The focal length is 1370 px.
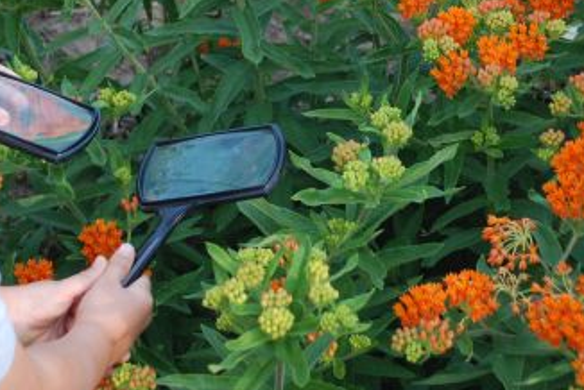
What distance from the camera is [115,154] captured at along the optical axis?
2.28m

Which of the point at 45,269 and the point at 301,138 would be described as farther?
the point at 301,138

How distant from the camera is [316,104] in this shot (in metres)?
2.64

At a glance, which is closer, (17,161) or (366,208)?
(366,208)

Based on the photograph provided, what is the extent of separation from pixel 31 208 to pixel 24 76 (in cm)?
23

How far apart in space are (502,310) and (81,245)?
2.62 feet

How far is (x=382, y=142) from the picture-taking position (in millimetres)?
2196

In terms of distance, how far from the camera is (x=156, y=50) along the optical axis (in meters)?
3.36

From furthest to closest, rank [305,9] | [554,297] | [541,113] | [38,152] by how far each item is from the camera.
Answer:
1. [305,9]
2. [541,113]
3. [38,152]
4. [554,297]

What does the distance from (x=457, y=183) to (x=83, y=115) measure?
2.18 ft

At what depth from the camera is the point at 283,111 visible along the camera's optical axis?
258 centimetres

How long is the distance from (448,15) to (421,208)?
1.12 feet

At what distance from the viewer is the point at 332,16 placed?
2.75 meters

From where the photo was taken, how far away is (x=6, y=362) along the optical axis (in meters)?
1.45

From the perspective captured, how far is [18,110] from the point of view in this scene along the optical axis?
2148mm

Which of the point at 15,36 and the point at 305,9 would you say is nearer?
the point at 15,36

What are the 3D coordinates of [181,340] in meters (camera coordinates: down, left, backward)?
(0.25, 0.19, -2.40)

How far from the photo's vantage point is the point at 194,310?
8.05 ft

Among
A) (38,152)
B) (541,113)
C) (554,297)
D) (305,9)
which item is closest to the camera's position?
(554,297)

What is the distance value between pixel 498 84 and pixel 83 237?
2.27 feet

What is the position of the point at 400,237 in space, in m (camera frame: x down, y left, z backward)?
(0.07, -0.18, -2.30)

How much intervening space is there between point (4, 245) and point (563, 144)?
104 centimetres

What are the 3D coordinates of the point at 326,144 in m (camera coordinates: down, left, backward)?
(-0.09, -0.06, -2.49)
